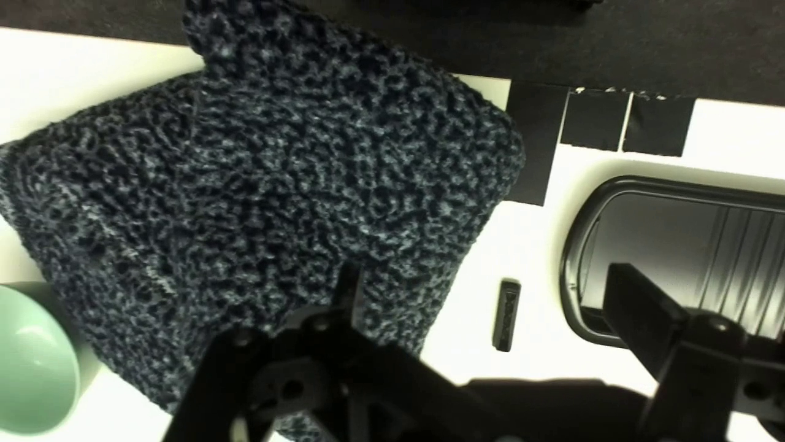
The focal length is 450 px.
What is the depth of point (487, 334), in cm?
42.9
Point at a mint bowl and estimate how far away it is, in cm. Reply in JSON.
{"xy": [34, 362], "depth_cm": 47.4}
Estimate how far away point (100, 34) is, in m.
1.260
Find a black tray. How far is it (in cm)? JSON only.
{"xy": [662, 233], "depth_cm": 37.7}
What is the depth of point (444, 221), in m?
0.303
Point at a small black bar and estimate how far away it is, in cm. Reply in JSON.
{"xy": [506, 314], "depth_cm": 41.8}
